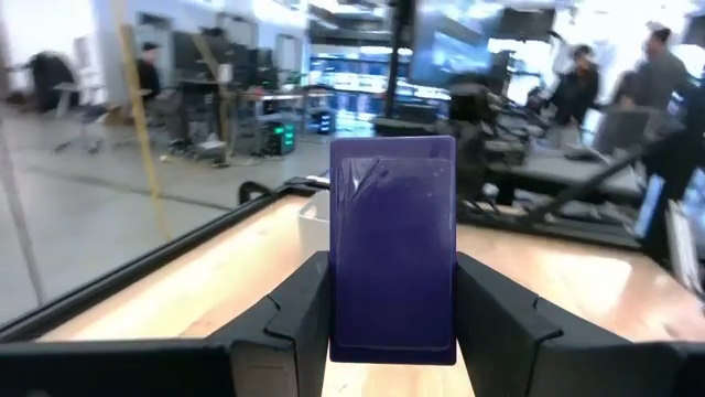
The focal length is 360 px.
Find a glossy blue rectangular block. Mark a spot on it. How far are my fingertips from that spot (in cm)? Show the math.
Where the fingertips would meet: pixel (388, 263), depth ≈ 11.0 cm
Glossy blue rectangular block: pixel (392, 172), depth ≈ 9.1 cm
Forward = object depth − fingertip depth = 9.1 − 11.0 = -1.9 cm
Right of the fingertips ≈ -0.1 cm
Down from the fingertips ≈ -2.6 cm
Total distance = √(forward² + right² + down²) = √((-1.9)² + (-0.1)² + (-2.6)²) = 3.2 cm
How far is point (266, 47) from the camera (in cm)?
468.6
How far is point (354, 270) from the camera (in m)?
0.09
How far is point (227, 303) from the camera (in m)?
0.41
